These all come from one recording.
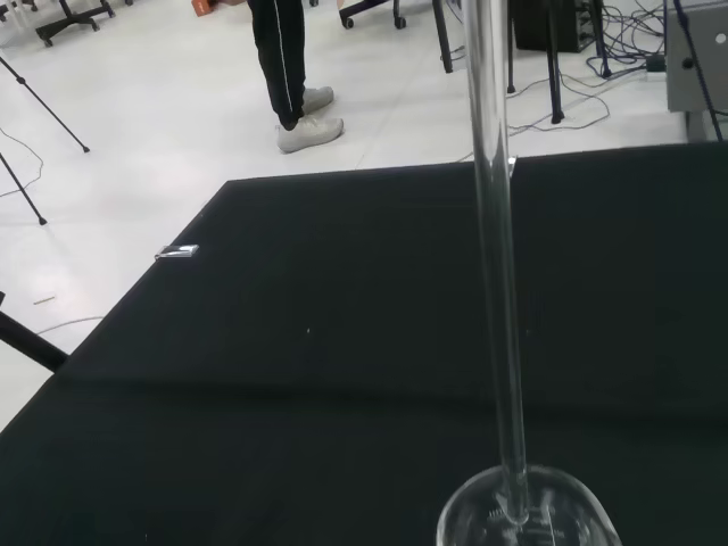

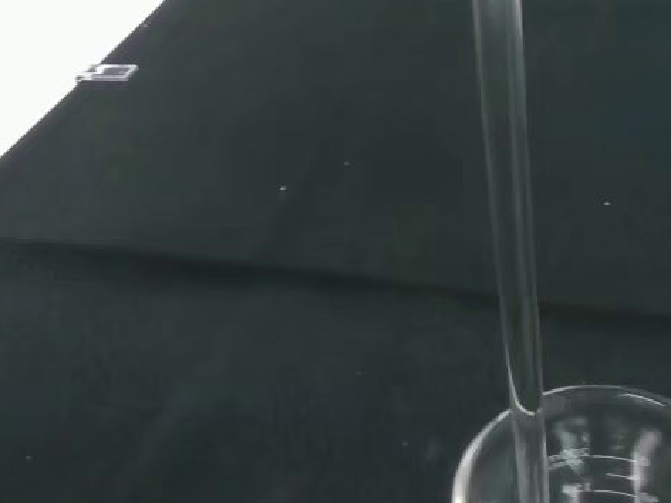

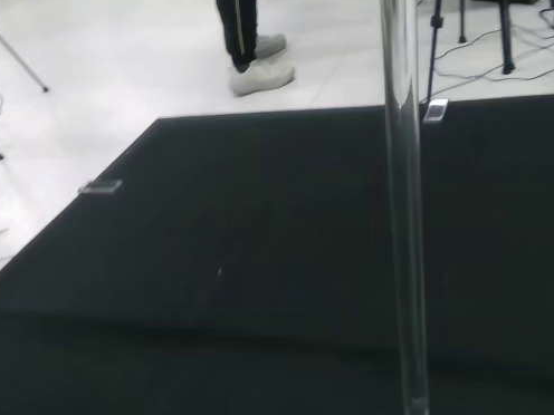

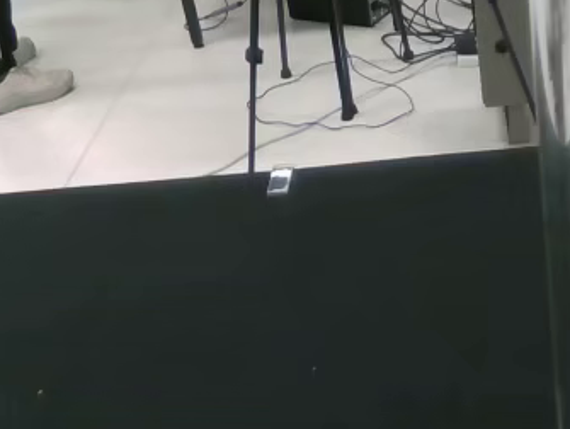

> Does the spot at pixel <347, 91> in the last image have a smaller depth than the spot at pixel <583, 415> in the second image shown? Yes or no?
No.
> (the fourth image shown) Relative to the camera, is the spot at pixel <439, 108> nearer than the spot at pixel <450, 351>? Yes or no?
No.
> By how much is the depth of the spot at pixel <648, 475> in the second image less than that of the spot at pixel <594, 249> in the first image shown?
0.33 m.
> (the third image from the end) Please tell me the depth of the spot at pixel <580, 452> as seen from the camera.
About 0.24 m.
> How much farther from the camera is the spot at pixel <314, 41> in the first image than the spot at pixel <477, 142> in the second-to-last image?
3.32 m.
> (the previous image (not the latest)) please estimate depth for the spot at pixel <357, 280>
About 0.49 m.
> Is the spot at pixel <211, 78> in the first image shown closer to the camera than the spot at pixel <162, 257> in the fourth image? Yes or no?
No.
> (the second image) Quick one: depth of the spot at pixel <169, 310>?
About 0.44 m.
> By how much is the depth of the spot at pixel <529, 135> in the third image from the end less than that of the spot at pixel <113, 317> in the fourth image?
0.27 m.
